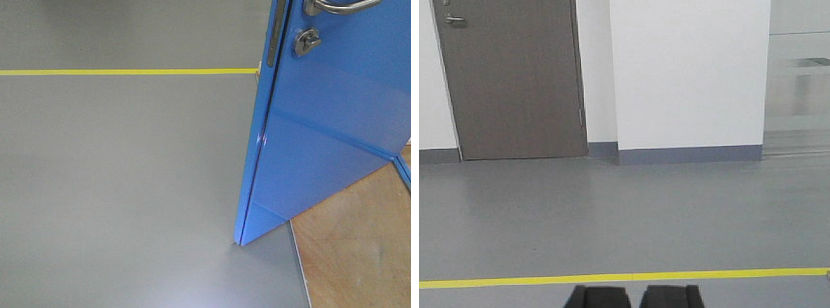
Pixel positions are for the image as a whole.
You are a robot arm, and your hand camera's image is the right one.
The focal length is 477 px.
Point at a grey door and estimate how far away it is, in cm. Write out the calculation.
Position in the image: (510, 69)
Opposite edges: (446, 77), (579, 65)
Size in pixels = √((579 - 446)² + (77 - 65)²) = 134 px
Physical size ≈ 88.9 cm
Distance = focal length × physical size / size in pixels = 477 × 88.9 / 134 = 316.5 cm
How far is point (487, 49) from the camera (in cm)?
314.2
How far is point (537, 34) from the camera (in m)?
3.106
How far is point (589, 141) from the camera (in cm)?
336.6
